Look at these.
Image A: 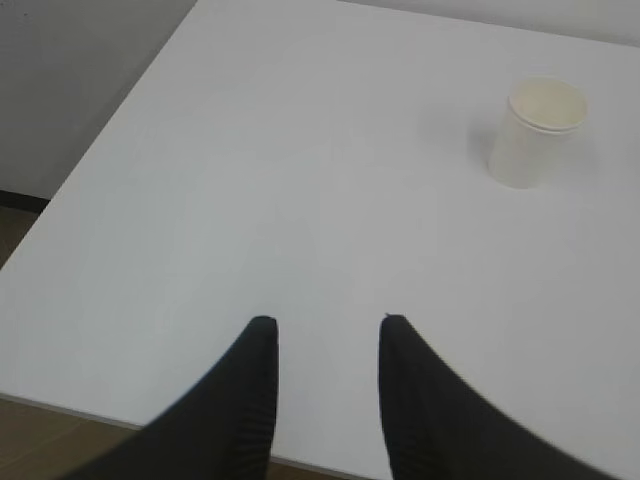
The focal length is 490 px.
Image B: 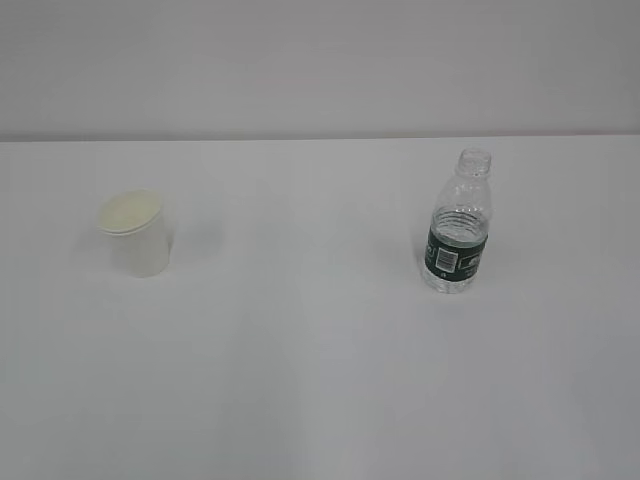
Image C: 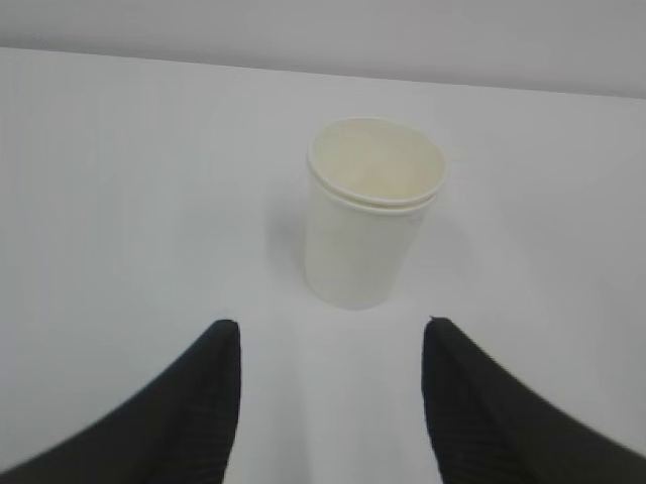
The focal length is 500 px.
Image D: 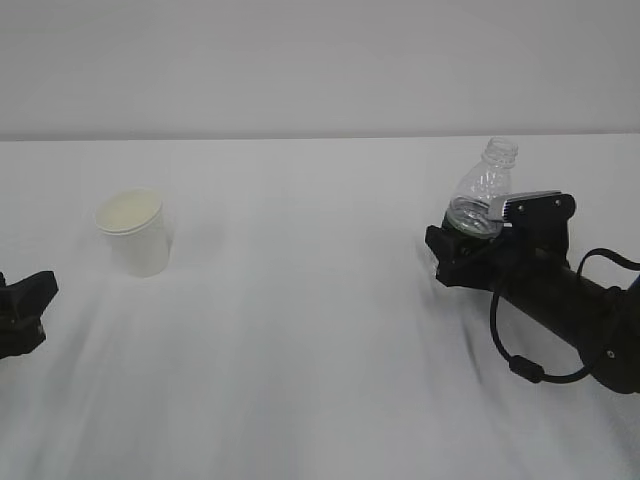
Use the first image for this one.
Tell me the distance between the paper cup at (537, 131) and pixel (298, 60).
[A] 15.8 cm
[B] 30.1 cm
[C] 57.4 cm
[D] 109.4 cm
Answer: [B]
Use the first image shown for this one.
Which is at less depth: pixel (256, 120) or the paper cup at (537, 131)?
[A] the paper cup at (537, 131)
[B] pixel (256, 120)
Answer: [A]
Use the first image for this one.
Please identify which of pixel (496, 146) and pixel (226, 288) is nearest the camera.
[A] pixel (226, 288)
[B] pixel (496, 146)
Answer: [A]
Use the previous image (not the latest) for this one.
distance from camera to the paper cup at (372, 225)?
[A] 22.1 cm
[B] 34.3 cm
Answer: [A]
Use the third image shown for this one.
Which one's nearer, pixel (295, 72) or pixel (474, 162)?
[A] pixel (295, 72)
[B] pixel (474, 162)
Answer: [B]
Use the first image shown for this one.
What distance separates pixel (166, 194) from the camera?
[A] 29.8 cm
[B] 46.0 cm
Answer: [B]
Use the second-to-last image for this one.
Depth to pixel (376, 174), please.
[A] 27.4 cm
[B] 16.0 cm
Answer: [A]
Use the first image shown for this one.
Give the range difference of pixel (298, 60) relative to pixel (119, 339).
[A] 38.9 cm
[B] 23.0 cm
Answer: [B]
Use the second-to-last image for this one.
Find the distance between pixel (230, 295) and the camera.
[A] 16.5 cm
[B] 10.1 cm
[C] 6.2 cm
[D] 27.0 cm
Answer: [D]
